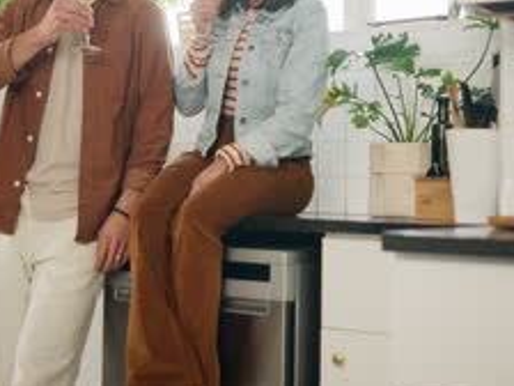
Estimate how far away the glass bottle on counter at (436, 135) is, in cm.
215.2
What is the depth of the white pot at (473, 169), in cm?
186.9
